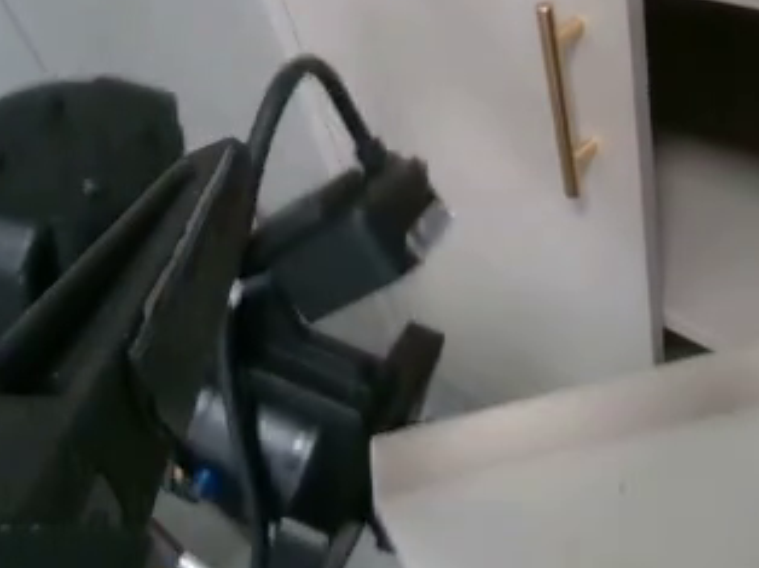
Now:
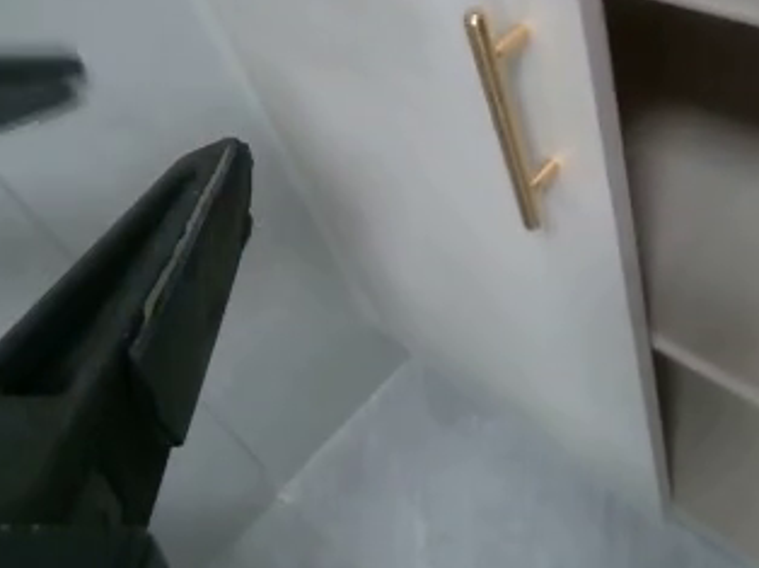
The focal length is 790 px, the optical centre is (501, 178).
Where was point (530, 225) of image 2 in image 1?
[571, 195]
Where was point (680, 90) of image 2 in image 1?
[688, 122]
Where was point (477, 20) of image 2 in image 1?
[547, 9]
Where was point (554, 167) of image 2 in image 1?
[593, 146]
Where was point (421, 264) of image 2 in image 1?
[454, 266]
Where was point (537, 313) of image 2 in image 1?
[563, 301]
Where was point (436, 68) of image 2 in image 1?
[496, 66]
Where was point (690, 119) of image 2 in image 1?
[697, 146]
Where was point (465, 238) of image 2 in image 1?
[501, 231]
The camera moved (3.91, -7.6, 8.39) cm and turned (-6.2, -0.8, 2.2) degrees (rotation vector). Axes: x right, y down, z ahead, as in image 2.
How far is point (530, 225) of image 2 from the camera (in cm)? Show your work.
Match in image 1: (571, 195)
Lens distortion: small
Without the rotation = (571, 195) rotated by (6.2, 0.8, -2.2) degrees = (581, 106)
Parallax in y = 106 − 225 = -119 px
Pixels from centre = 106 − 178 = -72 px
Depth = (focal length × move down − pixels from centre × move ahead) ÷ parallax = (790 × (-7.6) − (-72) × 8.39) ÷ (-119) = (-6004 − (-604.08)) ÷ (-119) = -5399.92 ÷ (-119) = 45.4 cm
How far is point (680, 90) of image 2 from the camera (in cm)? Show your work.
Match in image 1: (688, 122)
Lens distortion: small
Without the rotation = (688, 122) rotated by (6.2, 0.8, -2.2) degrees = (698, 27)
Parallax in y = 27 − 90 = -63 px
Pixels from centre = 27 − 178 = -151 px
Depth = (focal length × move down − pixels from centre × move ahead) ÷ parallax = (790 × (-7.6) − (-151) × 8.39) ÷ (-63) = (-6004 − (-1266.89)) ÷ (-63) = -4737.11 ÷ (-63) = 75.2 cm
